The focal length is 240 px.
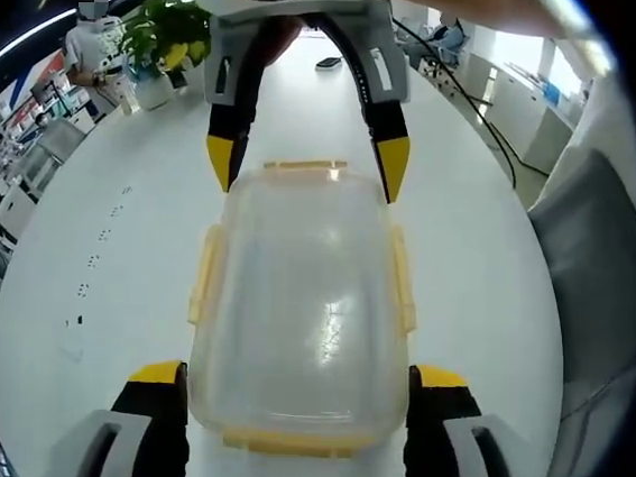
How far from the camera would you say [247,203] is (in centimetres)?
18.6

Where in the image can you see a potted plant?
[168, 35]

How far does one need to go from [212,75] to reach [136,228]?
0.226 m

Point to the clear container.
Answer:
(301, 317)

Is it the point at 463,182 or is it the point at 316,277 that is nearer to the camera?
the point at 316,277

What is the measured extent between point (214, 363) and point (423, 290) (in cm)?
17.3

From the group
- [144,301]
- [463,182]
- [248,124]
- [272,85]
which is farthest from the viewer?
[272,85]

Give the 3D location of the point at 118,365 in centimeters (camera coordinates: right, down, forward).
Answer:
(-19.4, 12.1, 14.4)

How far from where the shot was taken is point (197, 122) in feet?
1.244

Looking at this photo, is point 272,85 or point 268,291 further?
point 272,85

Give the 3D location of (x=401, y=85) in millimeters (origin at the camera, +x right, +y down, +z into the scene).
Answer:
(47, -84, 105)

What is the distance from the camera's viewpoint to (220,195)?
0.846 ft

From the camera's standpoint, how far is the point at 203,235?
0.744ft

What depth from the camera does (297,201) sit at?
184 mm

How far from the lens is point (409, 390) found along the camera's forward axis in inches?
3.06

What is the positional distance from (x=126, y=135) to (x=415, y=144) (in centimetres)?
65.4

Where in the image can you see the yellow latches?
(206, 276)

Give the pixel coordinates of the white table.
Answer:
(90, 282)

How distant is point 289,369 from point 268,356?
15 mm

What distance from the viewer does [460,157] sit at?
0.301 metres

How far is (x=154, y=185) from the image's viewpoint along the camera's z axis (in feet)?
0.922
